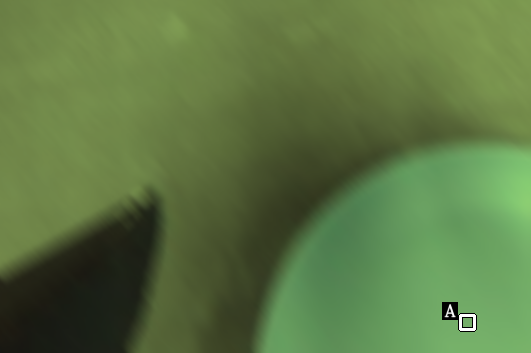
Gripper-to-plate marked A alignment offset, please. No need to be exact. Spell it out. Right by four centimetres, down by fourteen centimetres
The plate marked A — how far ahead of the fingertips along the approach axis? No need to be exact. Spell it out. Fourteen centimetres
